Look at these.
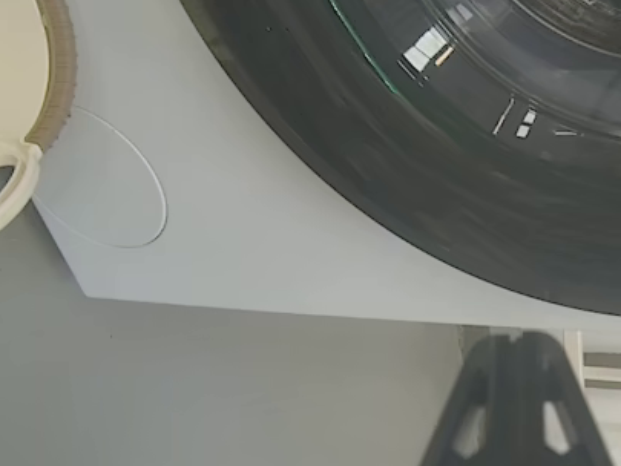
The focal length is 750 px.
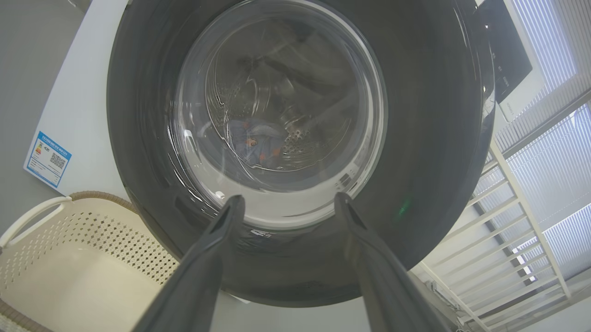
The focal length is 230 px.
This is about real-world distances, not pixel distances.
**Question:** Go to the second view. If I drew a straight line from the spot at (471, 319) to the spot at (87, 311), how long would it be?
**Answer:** 91.7 inches

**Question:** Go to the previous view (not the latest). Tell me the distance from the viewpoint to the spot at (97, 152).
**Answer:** 20.7 inches

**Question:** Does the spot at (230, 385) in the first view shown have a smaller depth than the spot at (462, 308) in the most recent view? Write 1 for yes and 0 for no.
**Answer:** 1

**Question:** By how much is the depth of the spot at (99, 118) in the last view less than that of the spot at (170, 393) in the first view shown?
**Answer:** 15.5 inches

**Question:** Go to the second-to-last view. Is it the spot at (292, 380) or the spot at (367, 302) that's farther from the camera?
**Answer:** The spot at (292, 380)

